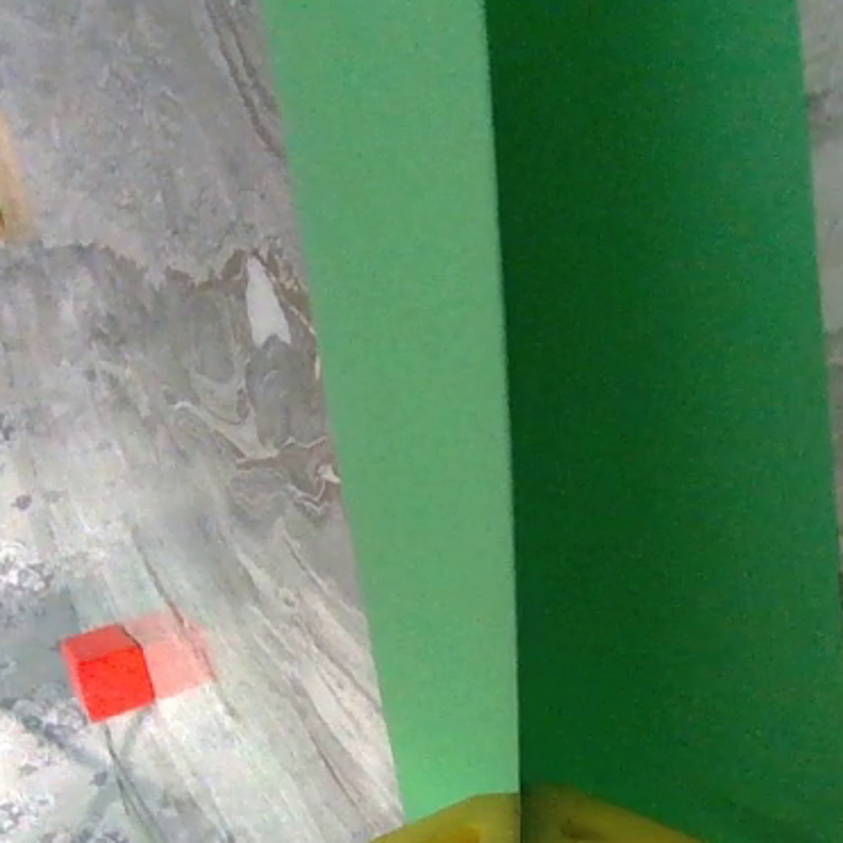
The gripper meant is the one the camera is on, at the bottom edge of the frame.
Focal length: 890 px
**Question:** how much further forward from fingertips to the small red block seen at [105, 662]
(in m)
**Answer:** Roughly 0.278 meters.

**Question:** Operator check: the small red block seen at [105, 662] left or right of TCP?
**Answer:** Left.

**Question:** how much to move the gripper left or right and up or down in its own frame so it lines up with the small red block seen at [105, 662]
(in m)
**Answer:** 0.192 meters left, 0.177 meters down.

